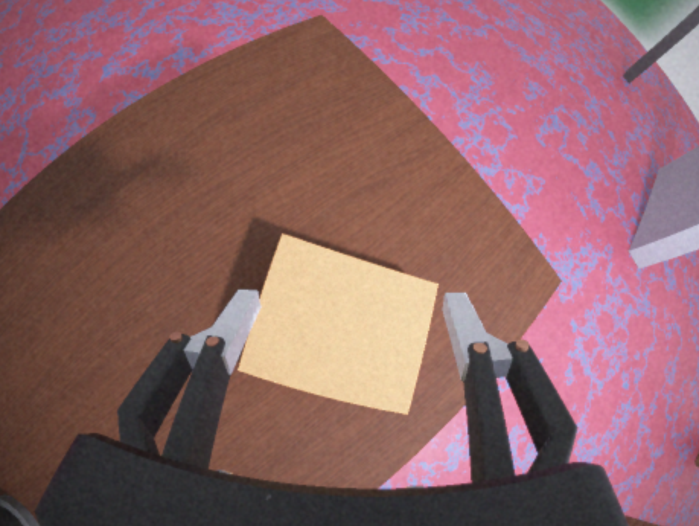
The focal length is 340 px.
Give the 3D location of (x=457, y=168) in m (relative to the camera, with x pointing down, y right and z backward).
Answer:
(-0.114, 0.132, -0.387)

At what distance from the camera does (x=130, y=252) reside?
298 millimetres

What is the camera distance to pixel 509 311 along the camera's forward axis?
1.176ft

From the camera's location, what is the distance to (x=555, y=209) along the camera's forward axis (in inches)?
47.44

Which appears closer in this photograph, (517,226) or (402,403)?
(402,403)

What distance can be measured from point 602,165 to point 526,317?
1567mm

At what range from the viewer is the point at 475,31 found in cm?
138.4

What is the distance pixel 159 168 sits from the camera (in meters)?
0.320

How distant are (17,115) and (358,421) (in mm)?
1724

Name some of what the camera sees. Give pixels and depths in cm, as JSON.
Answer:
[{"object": "box", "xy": [340, 327], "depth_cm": 28.4}]

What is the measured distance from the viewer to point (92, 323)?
275 millimetres

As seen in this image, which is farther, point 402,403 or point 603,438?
point 603,438

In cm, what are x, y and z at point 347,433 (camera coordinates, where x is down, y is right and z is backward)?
(16.6, -0.4, -30.2)

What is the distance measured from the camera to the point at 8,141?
2.739ft

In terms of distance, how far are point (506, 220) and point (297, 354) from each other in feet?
0.951

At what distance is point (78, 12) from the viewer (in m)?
0.999

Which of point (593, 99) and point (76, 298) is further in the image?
point (593, 99)

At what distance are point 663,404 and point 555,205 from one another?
4.217 feet
